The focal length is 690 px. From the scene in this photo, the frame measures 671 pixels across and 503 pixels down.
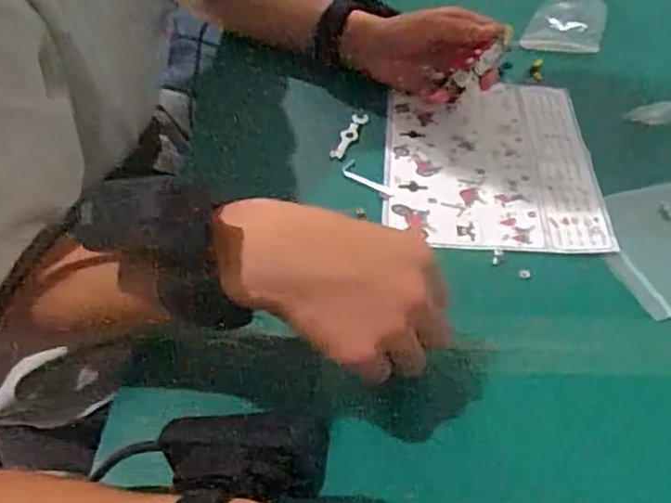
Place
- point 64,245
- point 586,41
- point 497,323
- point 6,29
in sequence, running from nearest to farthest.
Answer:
point 6,29 < point 64,245 < point 497,323 < point 586,41

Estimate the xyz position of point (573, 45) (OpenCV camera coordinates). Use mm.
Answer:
(244, -212, 697)

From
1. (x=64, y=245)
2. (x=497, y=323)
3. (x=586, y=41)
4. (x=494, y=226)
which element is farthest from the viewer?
(x=586, y=41)

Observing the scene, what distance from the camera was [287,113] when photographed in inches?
22.84

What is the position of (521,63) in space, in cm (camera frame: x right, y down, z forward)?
(18.4, -18.6, 67.3)

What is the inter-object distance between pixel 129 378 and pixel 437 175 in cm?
29.4

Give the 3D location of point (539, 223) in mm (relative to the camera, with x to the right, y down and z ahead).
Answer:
(152, -21, 505)

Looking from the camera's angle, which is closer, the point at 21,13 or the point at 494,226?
the point at 21,13

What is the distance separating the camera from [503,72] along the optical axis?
0.662 m

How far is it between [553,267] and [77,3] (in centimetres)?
36.2

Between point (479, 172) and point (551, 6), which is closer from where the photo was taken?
point (479, 172)

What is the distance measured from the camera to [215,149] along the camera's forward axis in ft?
1.841

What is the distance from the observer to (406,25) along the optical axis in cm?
59.3

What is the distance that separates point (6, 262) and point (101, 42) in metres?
0.198

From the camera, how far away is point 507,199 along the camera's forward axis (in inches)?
20.68

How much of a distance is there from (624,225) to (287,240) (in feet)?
0.980

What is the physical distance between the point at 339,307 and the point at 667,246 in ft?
0.960

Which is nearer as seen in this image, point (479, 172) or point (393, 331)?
point (393, 331)

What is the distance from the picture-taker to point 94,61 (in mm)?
479

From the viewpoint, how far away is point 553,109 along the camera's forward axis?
604 mm

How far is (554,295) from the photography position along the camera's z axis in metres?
0.460

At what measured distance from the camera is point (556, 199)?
52.4 cm

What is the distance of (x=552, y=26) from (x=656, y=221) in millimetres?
289
